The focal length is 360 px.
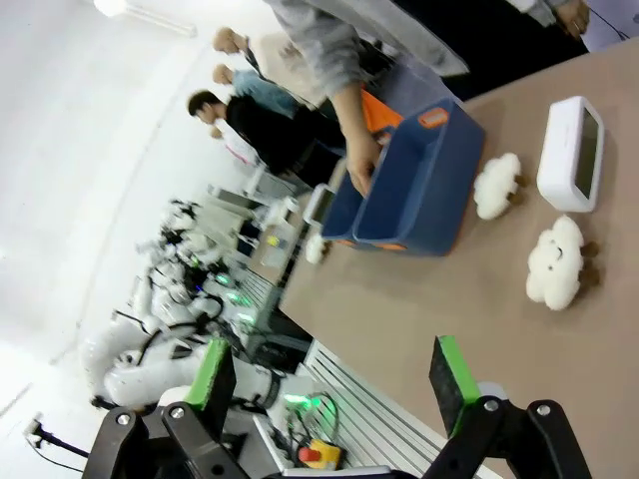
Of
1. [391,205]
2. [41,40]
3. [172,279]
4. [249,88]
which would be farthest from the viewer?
[41,40]

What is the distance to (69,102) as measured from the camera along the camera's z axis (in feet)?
11.683

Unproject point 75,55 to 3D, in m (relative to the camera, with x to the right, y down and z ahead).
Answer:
(-3.171, -2.476, 3.436)

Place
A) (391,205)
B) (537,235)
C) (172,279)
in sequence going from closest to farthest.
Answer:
(537,235)
(391,205)
(172,279)

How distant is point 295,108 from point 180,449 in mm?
2587

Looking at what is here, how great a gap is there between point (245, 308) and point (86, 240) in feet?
9.638

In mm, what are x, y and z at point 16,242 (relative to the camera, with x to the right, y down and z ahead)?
(-3893, -46, 3461)

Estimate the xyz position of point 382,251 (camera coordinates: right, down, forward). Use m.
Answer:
(0.135, 0.012, 0.775)

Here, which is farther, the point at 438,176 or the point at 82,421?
the point at 82,421

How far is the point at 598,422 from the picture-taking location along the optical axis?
0.247 metres

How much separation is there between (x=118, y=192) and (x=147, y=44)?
6.789 ft

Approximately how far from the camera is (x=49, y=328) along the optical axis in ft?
12.562

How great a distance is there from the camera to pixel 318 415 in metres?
1.020

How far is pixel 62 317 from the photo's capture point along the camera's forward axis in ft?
12.918

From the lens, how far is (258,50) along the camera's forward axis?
1932mm

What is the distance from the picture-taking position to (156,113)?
4.281m

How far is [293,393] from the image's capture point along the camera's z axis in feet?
3.538

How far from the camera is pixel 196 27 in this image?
13.994 feet

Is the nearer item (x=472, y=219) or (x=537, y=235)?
(x=537, y=235)

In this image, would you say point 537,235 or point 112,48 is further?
point 112,48

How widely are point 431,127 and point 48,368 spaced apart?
5.208 meters

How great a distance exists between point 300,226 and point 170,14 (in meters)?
4.053

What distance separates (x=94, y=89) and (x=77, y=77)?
0.308 m
